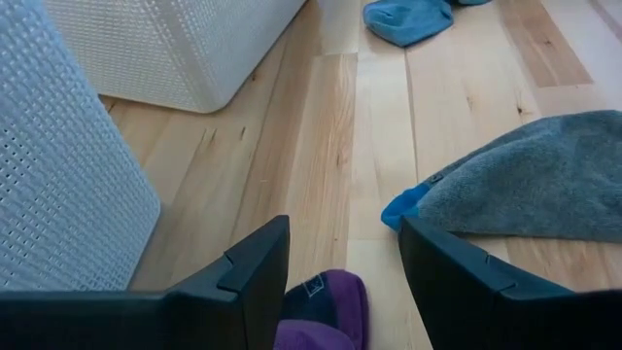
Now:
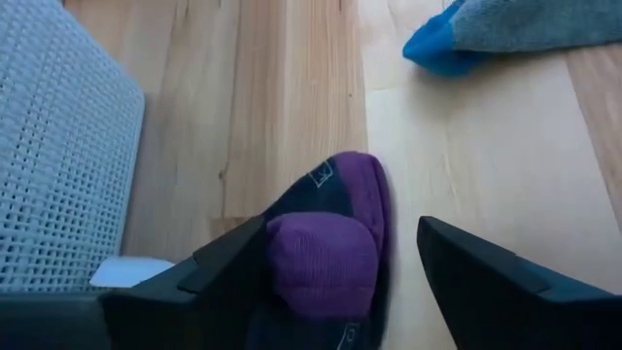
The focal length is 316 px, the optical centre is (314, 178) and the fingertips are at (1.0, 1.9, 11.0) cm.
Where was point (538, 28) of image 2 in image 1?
[483, 219]
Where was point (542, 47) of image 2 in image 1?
[486, 232]
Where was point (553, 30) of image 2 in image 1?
[494, 222]
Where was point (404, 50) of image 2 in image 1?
[382, 215]
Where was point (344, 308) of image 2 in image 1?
out of view
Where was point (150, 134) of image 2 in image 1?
[157, 239]
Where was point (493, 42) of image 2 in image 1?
[449, 225]
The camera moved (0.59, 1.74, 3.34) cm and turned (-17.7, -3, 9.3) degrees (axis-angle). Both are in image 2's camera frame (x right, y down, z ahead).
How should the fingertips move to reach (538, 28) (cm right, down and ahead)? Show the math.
Same point in image 1: (483, 219)
Lens distortion: small
With the camera's turn undone = (483, 219) rotated by (17.7, 3, -9.3) degrees = (505, 90)
Disparity in y = 90 - 28 = 62 px
Pixels from centre = 90 - 178 = -88 px
Depth = (focal length × move down - pixels from centre × move ahead) / disparity = (316 × 1.74 - (-88) × 3.34) / 62 = (549.84 - (-293.92)) / 62 = 843.76 / 62 = 13.6 cm
Right of the camera ≈ 9.8 cm
Down from the camera ≈ -6.6 cm
Offset = (right, down, depth) - fingertips = (9.8, -6.6, 13.6) - (1.0, 1.9, 11.0) = (8.8, -8.5, 2.6) cm
Between the fingers? no
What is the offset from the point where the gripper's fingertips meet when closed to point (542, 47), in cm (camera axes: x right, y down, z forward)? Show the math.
Same point in image 1: (486, 232)
Lens distortion: small
With the camera's turn undone = (486, 232) rotated by (17.7, 3, -9.3) degrees = (508, 103)
Disparity in y = 103 - 47 = 56 px
Pixels from centre = 103 - 178 = -75 px
Depth = (focal length × move down - pixels from centre × move ahead) / disparity = (316 × 1.74 - (-75) × 3.34) / 56 = (549.84 - (-250.5)) / 56 = 800.34 / 56 = 14.3 cm
Right of the camera ≈ 10.5 cm
Down from the camera ≈ -6.0 cm
Offset = (right, down, depth) - fingertips = (10.5, -6.0, 14.3) - (1.0, 1.9, 11.0) = (9.5, -7.9, 3.3) cm
Between the fingers? no
